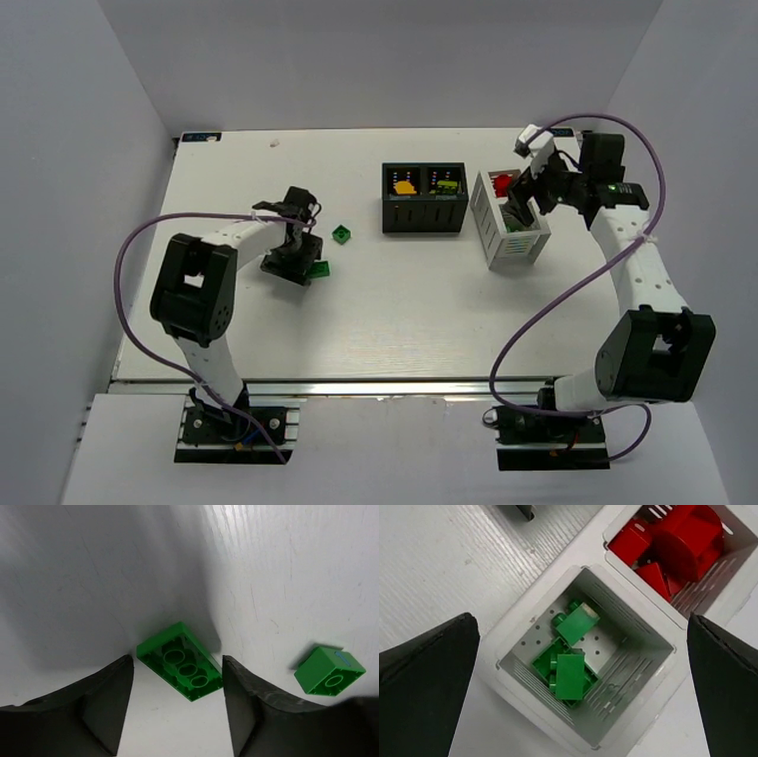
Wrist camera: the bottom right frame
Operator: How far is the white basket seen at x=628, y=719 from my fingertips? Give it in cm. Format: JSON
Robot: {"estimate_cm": 10.3}
